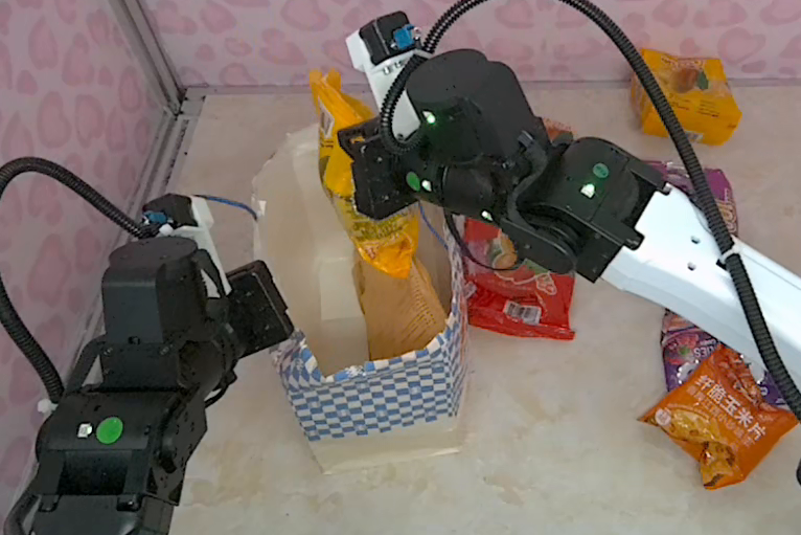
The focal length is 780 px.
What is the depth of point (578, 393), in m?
0.92
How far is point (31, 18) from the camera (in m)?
0.93
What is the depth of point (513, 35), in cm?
118.8
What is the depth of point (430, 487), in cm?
84.8
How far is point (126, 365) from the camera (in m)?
0.51
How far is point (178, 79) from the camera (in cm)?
123.6
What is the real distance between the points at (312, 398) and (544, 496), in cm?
29.3
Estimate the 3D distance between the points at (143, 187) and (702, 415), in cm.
84.7
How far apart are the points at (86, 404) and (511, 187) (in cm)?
29.5
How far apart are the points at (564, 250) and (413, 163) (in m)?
0.15
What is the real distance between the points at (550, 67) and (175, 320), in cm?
81.1
